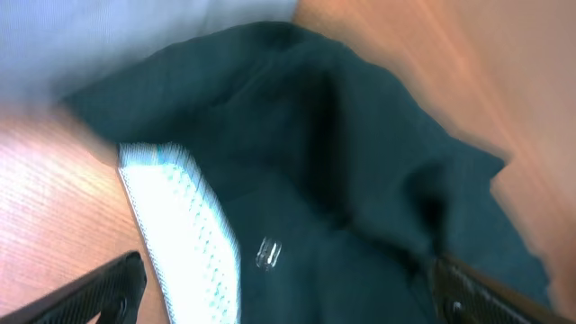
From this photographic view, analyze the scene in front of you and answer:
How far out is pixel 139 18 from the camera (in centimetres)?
18.6

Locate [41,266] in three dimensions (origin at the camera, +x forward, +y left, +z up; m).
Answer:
(0.158, 0.135, -0.057)

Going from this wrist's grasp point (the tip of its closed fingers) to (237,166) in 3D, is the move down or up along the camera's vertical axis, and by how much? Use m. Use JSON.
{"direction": "up", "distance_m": 0.031}

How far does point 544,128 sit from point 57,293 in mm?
553

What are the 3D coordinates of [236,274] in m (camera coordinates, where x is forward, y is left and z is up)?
(0.211, 0.038, -0.081)

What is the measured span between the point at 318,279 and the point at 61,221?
0.604 feet

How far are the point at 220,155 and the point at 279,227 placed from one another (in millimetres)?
73

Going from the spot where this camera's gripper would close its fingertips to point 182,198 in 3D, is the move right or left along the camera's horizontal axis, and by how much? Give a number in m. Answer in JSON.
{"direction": "left", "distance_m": 0.070}

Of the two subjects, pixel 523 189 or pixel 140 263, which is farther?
pixel 523 189

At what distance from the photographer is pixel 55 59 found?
0.164 metres

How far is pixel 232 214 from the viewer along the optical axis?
21.3 centimetres

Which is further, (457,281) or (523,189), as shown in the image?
(523,189)

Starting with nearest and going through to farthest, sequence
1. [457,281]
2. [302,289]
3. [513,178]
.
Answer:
1. [457,281]
2. [302,289]
3. [513,178]

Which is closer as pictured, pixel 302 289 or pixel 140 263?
pixel 140 263

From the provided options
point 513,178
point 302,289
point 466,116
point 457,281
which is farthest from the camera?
point 513,178

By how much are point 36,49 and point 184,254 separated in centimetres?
14.6

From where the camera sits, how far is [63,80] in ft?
0.544

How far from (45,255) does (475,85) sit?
488 millimetres

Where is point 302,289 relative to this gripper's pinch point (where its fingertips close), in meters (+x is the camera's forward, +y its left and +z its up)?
(0.141, -0.012, -0.069)

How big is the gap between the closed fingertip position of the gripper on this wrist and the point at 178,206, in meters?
0.122

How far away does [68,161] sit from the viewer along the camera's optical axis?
0.546 feet

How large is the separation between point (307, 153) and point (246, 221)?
0.071m

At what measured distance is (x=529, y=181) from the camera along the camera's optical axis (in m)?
0.476

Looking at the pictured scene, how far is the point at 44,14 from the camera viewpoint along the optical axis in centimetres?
16.1

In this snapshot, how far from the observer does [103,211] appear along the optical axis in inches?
6.86

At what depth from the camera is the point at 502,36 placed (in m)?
0.339

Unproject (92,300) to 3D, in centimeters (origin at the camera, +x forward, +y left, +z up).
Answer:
(7.1, 4.8, -3.4)
